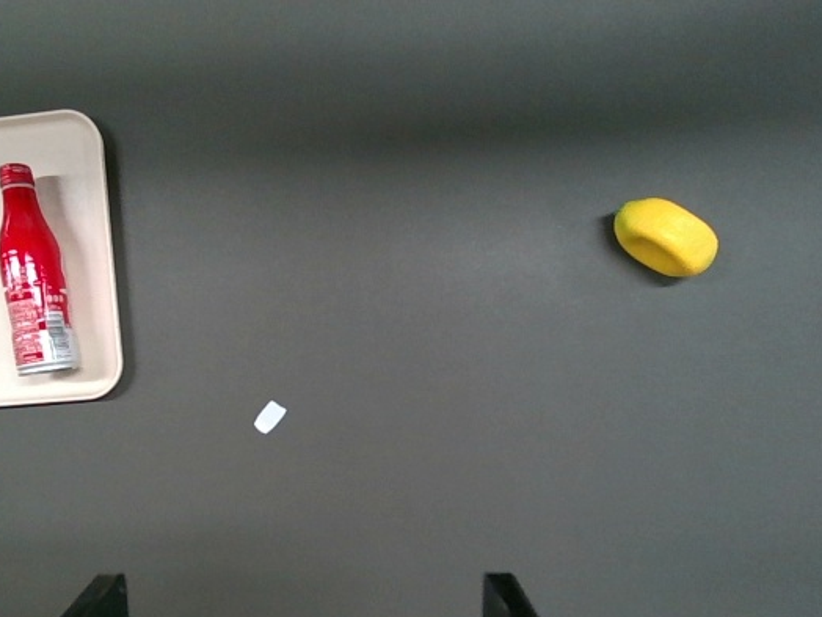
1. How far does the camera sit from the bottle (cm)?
52.6 centimetres
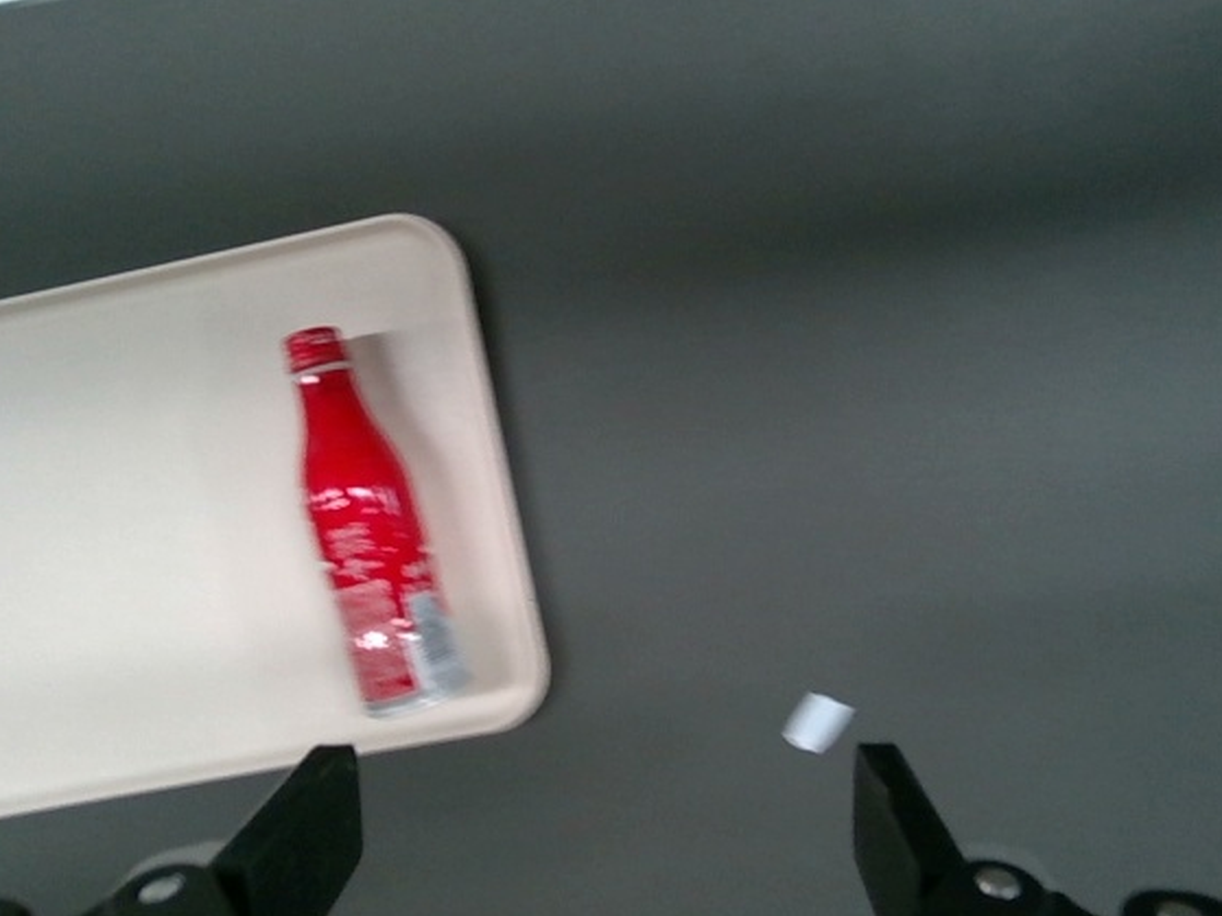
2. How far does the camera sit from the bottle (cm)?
39.5 centimetres
